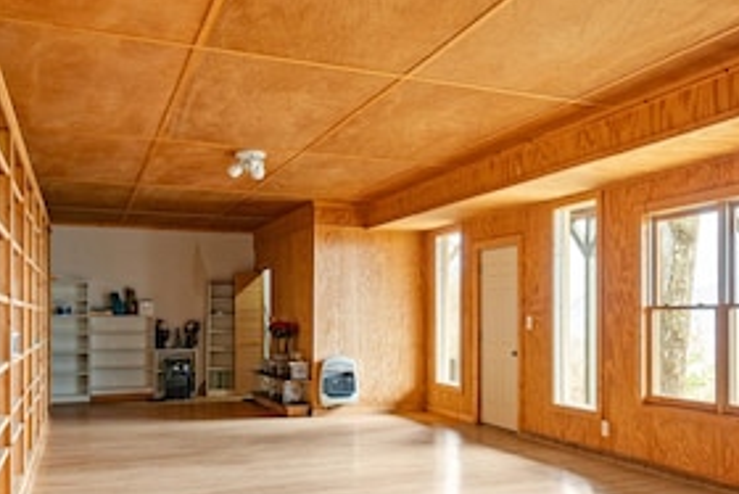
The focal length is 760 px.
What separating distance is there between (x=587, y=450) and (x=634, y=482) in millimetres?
1147

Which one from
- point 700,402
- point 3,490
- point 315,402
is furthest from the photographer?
point 315,402

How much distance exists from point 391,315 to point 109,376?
4.51 metres

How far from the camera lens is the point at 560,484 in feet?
16.8

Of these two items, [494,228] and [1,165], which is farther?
[494,228]

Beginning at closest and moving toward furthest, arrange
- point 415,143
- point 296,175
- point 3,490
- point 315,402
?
1. point 3,490
2. point 415,143
3. point 296,175
4. point 315,402

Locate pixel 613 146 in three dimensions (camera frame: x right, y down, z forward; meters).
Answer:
(1.62, -0.65, 4.98)

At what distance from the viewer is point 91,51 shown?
4.30 meters

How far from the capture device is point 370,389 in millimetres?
9336

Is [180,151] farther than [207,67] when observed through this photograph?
Yes

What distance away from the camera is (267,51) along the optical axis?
13.7ft

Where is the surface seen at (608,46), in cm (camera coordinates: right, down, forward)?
(123, -101, 390)

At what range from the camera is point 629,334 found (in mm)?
5838

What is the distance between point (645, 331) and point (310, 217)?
4.69m

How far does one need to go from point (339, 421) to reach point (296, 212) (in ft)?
8.97

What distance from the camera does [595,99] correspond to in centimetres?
483

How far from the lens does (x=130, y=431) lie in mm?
7972

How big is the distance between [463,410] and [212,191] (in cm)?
366

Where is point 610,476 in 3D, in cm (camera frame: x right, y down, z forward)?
(179, 170, 533)

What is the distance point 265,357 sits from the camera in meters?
10.4

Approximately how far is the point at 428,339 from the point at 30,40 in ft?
20.5

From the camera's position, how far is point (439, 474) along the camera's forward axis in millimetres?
5594

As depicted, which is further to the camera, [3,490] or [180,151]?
[180,151]
